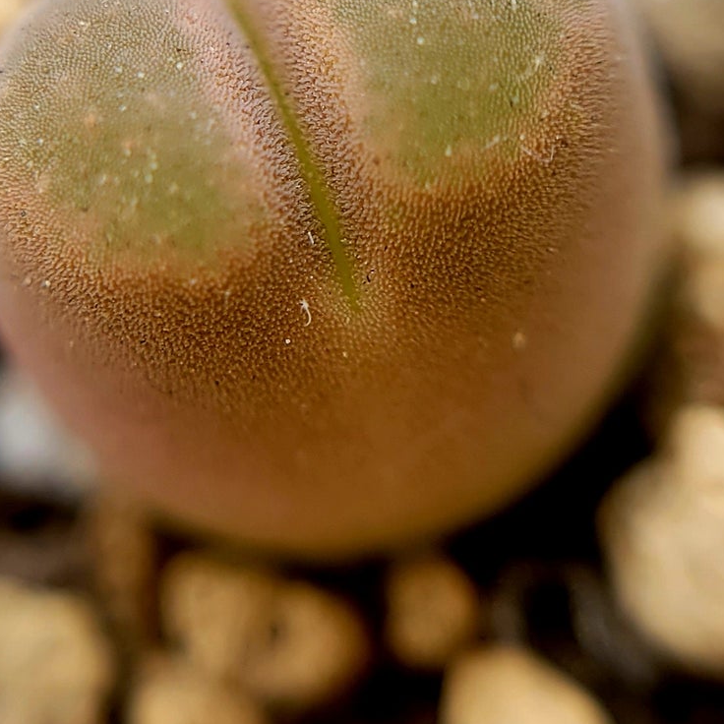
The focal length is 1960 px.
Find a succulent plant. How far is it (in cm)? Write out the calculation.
Position in the image: (328, 208)
Endpoints: (27, 366), (634, 36)
Apparent size = √((634 − 27)² + (366 − 36)²) = 691 px
Actual size ≈ 1.1 cm
Distance from the camera = focal length × actual size / apparent size = 1960 × 1.1 / 691 = 3.1 cm
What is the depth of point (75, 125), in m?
0.031
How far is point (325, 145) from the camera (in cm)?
3.0
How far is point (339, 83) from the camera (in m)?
0.030
